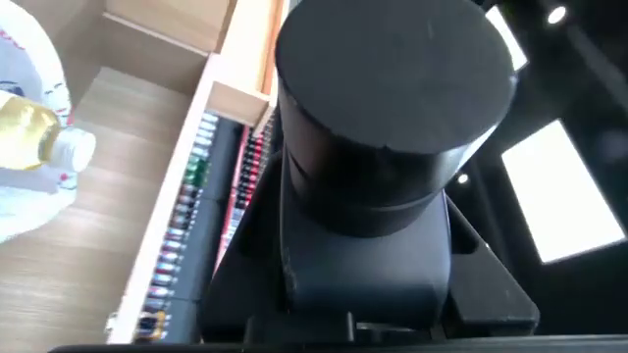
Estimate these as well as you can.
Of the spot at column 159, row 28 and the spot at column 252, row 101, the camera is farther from the spot at column 252, row 101.
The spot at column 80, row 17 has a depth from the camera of 24.1 in.
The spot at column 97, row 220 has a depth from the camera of 22.8 in.
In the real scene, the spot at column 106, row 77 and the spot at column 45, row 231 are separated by 15.6 in, point to point.
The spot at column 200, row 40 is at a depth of 29.9 in.
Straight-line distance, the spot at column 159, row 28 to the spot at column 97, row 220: 17.8 in.
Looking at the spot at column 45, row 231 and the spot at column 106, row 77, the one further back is the spot at column 106, row 77.
